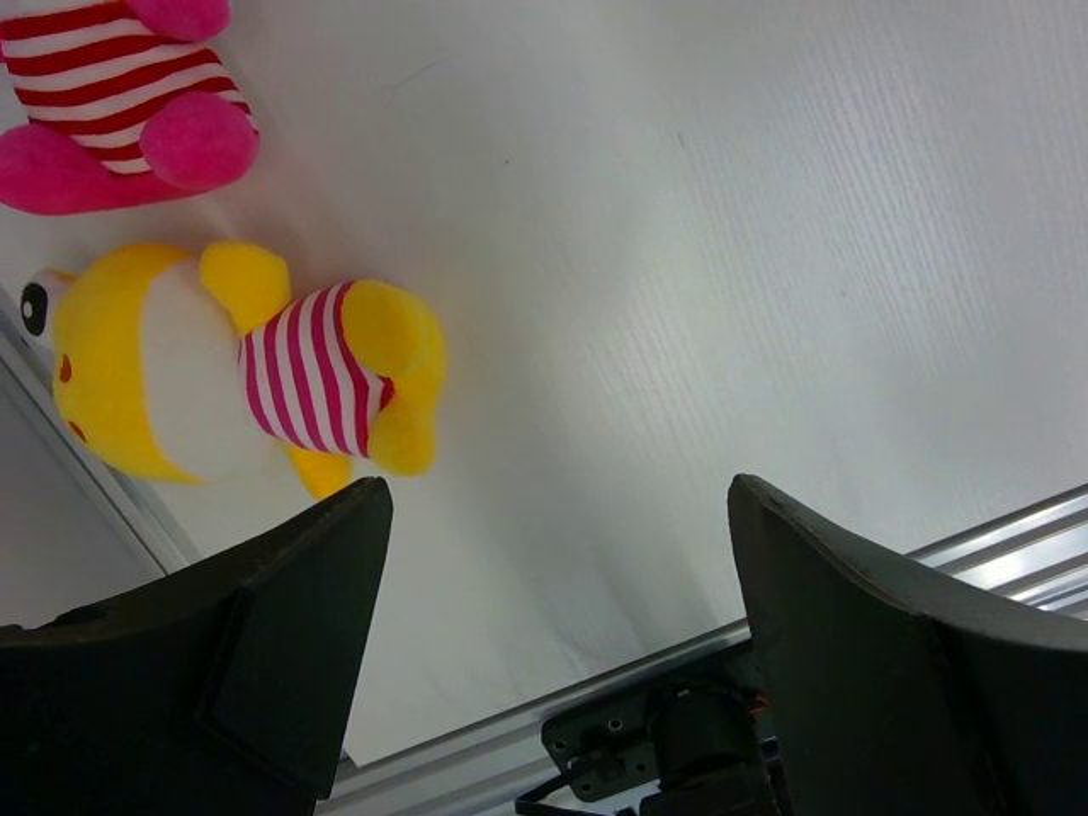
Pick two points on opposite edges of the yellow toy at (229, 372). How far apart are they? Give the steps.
True size ~ 11.2 cm
Opposite edges: (218, 478), (243, 243)
Size in the image = sqrt((243 - 218)**2 + (478 - 243)**2) = 236 px
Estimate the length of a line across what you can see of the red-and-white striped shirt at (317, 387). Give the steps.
True size ~ 7.2 cm
Opposite edges: (285, 309), (345, 453)
Size in the image = sqrt((345 - 285)**2 + (453 - 309)**2) = 156 px
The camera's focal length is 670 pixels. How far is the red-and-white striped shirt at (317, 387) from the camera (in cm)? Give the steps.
Depth = focal length * true size / size in the image = 670 * 7.2 / 156 = 30.9 cm
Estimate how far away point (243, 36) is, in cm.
31.0
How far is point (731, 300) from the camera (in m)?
0.348
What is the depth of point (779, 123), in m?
0.321
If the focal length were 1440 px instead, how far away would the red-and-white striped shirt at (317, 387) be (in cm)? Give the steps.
Depth = focal length * true size / size in the image = 1440 * 7.2 / 156 = 66.5 cm
